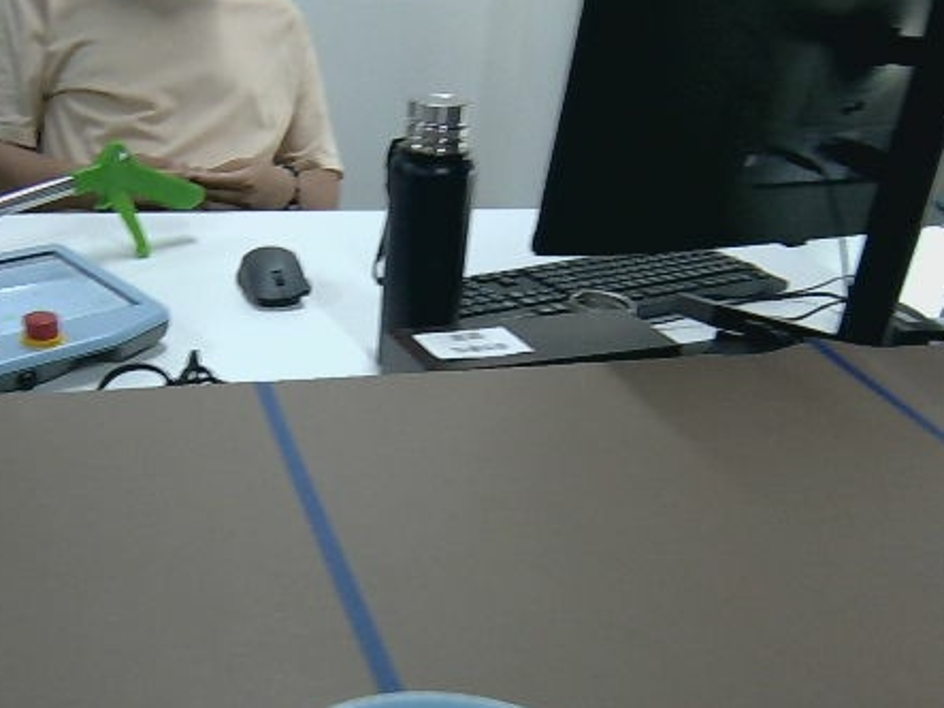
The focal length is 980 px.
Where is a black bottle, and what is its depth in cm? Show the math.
Position in the image: (431, 171)
Edges: (385, 228), (466, 233)
Size in the image = sqrt((466 - 385)^2 + (233 - 228)^2) = 81 px
Real size: about 6.5 cm
Depth = focal length * real size / size in the image = 980 * 6.5 / 81 = 78.6 cm
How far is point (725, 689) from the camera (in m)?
0.393
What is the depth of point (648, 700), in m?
0.385
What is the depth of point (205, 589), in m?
0.425
